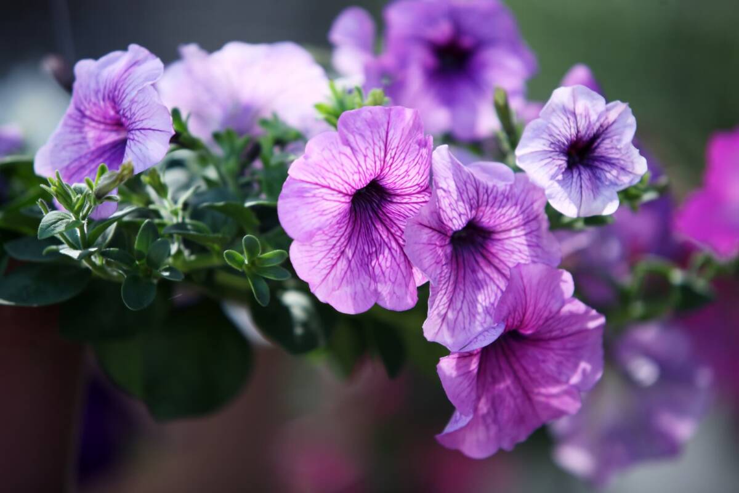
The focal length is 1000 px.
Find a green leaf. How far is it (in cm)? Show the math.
Location: (181, 362)
Edges: (106, 373), (251, 353)
Size in the image = √((251 - 106)² + (373 - 353)²) = 146 px
Physical size ≈ 5.4 cm
Distance from the camera = focal length · physical size / size in the image = 1000 · 5.4 / 146 = 37.0 cm
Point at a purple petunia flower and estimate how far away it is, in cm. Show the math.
Location: (358, 208)
Edges: (340, 310), (374, 106)
Size in the image = √((374 - 340)² + (310 - 106)²) = 207 px
Physical size ≈ 5.9 cm
Distance from the camera = focal length · physical size / size in the image = 1000 · 5.9 / 207 = 28.5 cm
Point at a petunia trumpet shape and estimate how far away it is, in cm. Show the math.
Location: (474, 243)
Edges: (449, 348), (495, 163)
Size in the image = √((495 - 449)² + (348 - 163)²) = 191 px
Physical size ≈ 5.6 cm
Distance from the camera = focal length · physical size / size in the image = 1000 · 5.6 / 191 = 29.3 cm
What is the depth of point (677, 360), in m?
0.456
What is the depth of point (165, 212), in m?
0.314
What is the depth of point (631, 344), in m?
0.463
